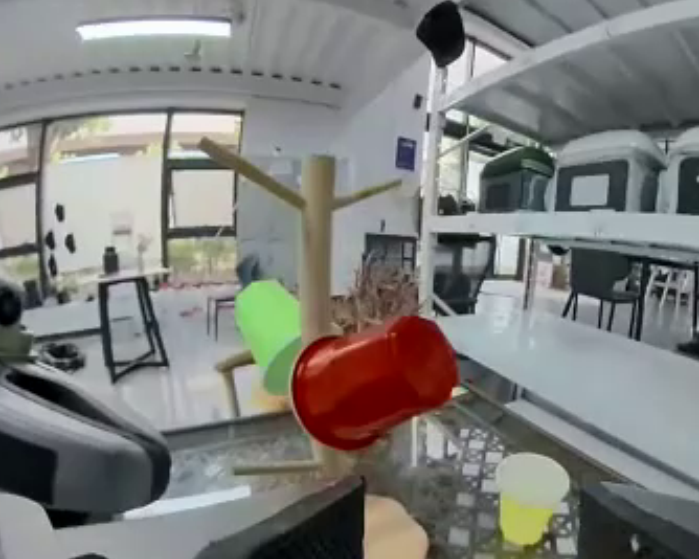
The z-distance from the camera to point (x=214, y=327) is 12.3 feet.
The front-to-back separation from point (x=683, y=417) back to point (x=277, y=254) is 11.4 feet.
By my estimate, point (x=344, y=147) is 13.7 feet from the camera.
